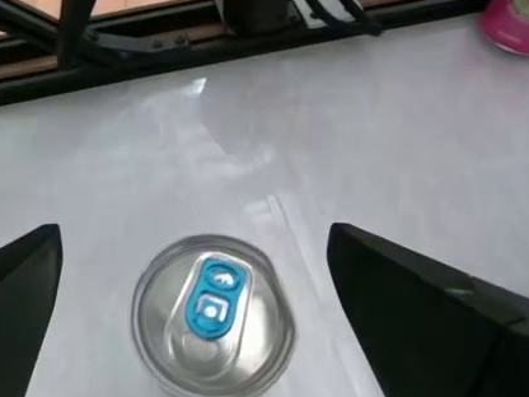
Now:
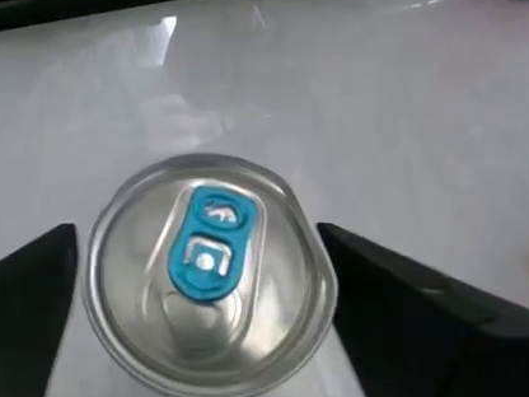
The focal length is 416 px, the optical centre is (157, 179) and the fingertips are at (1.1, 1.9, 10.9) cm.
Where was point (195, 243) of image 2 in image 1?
[204, 298]
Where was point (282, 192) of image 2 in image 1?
[265, 264]
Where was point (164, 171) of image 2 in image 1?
[184, 246]
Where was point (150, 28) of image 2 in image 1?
[184, 89]
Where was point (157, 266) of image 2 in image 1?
[178, 314]
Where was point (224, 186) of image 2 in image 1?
[226, 257]
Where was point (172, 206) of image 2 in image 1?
[189, 272]
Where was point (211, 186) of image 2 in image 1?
[216, 258]
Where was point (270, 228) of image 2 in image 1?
[256, 289]
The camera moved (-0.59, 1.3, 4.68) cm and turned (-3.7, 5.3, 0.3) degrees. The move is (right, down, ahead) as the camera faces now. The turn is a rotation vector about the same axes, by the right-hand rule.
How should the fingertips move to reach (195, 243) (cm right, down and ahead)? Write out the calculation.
Match in image 1: (204, 298)
Lens distortion: small
Without the rotation = (204, 298) rotated by (3.7, -5.3, -0.3) degrees = (165, 269)
Shift in x = 165 - 195 = -30 px
Pixels from centre = 165 - 157 = 8 px
Depth = (focal length * move right - pixels from centre * move ahead) / shift = (416 * (-0.59) - 8 * 4.68) / (-30) = (-245.44 - 37.44) / (-30) = -282.88 / (-30) = 9.4 cm
Right of the camera = (x - centre x) * depth / focal length = (195 - 157) * 9.4 / 416 = 0.9 cm
Down from the camera = (y - centre y) * depth / focal length = (243 - 179) * 9.4 / 416 = 1.4 cm
From the fingertips = (right, down, depth) - fingertips = (0.9, 1.4, 9.4) - (1.1, 1.9, 10.9) = (-0.2, -0.5, -1.5) cm
Between the fingers? yes
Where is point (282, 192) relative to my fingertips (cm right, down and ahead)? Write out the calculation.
Match in image 1: (265, 264)
Lens distortion: small
Without the rotation = (265, 264) rotated by (3.7, -5.3, -0.3) degrees = (224, 235)
Shift in x = 224 - 282 = -58 px
Pixels from centre = 224 - 157 = 67 px
Depth = (focal length * move right - pixels from centre * move ahead) / shift = (416 * (-0.59) - 67 * 4.68) / (-58) = (-245.44 - 313.56) / (-58) = -559 / (-58) = 9.6 cm
Right of the camera = (x - centre x) * depth / focal length = (282 - 157) * 9.6 / 416 = 2.9 cm
Down from the camera = (y - centre y) * depth / focal length = (192 - 179) * 9.6 / 416 = 0.3 cm
From the fingertips = (right, down, depth) - fingertips = (2.9, 0.3, 9.6) - (1.1, 1.9, 10.9) = (1.8, -1.6, -1.3) cm
Between the fingers? no
